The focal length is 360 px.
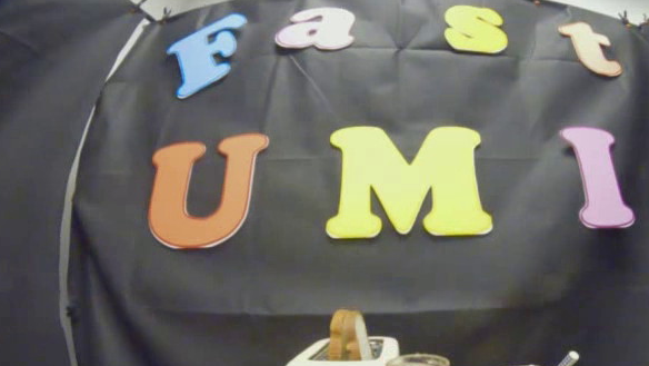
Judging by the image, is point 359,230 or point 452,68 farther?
point 452,68

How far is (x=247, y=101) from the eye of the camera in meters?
0.94

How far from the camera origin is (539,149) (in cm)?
74.9

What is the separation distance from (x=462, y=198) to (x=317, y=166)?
323 millimetres

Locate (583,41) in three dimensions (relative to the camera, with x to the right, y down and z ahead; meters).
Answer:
(0.769, -0.614, 0.902)

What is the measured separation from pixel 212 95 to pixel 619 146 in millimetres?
1084

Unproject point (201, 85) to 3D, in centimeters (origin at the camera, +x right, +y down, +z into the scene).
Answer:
(-36.9, -34.7, 100.6)

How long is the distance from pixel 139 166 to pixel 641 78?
4.928ft

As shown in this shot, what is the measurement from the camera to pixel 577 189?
681 mm

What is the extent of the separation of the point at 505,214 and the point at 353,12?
84.7 cm

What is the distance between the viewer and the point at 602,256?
608 mm

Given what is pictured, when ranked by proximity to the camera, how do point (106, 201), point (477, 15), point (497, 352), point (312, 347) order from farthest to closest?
point (477, 15)
point (106, 201)
point (497, 352)
point (312, 347)

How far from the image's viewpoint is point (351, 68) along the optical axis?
36.77 inches

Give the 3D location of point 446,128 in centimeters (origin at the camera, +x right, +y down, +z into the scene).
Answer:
(26.9, -15.4, 80.8)

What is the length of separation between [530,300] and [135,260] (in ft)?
2.95

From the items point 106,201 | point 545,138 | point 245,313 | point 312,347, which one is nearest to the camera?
point 312,347

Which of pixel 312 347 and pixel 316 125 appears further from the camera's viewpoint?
pixel 316 125

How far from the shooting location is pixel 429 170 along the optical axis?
2.500 feet

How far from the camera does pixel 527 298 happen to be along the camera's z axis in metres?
0.60

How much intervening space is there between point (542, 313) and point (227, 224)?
2.300ft

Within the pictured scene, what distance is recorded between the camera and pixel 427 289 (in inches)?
25.24

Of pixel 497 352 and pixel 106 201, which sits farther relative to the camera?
pixel 106 201

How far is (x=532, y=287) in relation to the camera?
23.78 inches
